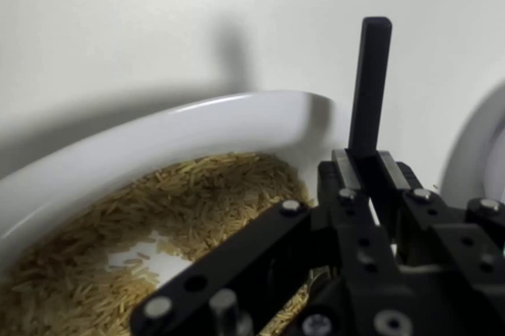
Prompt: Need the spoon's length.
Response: about 5.3 cm

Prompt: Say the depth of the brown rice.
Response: about 18.8 cm

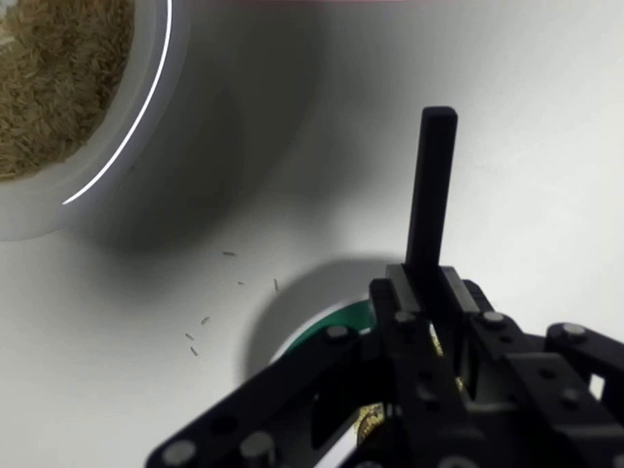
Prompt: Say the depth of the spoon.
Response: about 15.8 cm

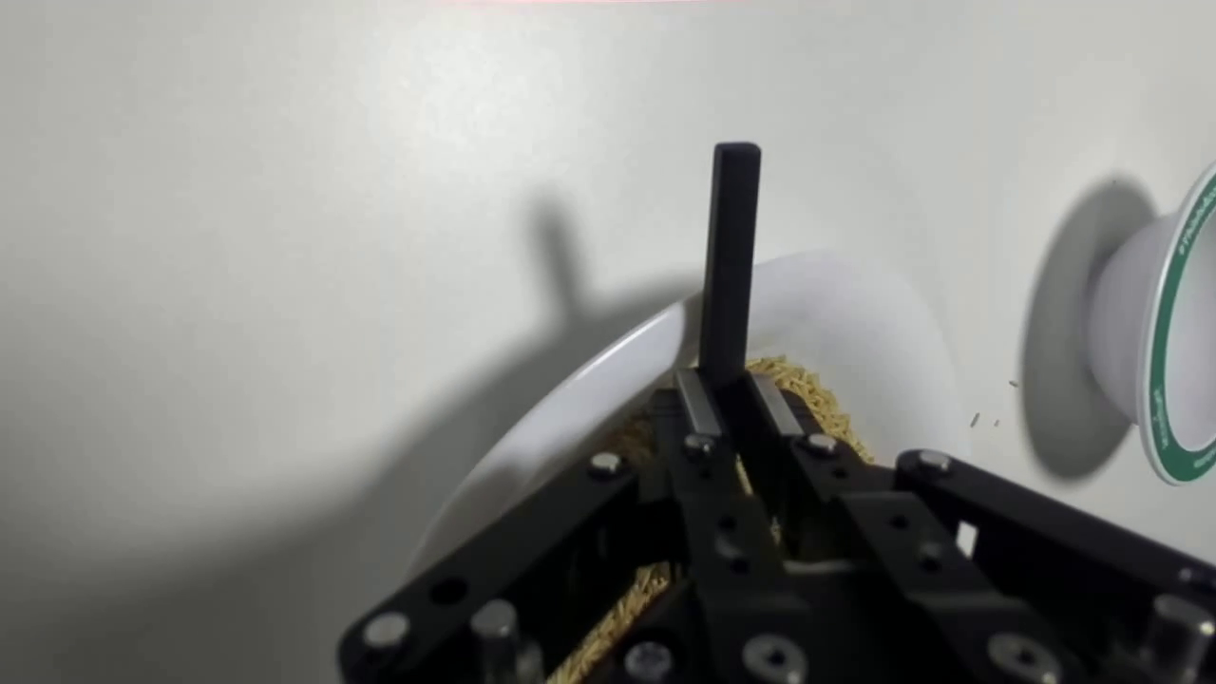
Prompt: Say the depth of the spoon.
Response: about 15.5 cm

